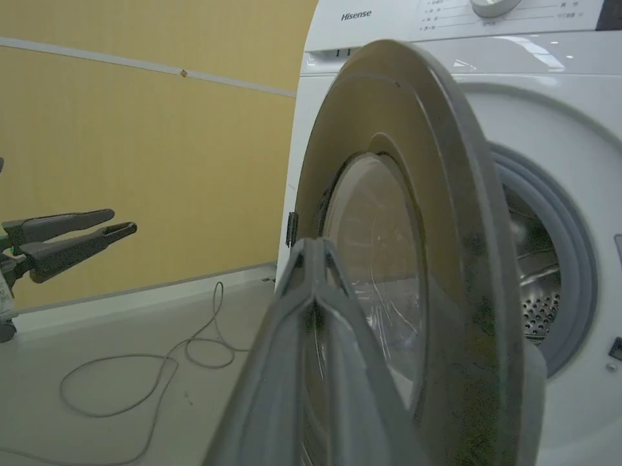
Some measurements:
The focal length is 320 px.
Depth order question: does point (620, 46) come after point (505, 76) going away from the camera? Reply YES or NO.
NO
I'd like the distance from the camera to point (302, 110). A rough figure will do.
Depth: 20 inches.
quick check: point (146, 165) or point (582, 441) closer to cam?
Point (582, 441) is closer to the camera.
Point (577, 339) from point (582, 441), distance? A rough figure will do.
Somewhere around 4 inches.
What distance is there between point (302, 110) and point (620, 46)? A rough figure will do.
Around 15 inches.
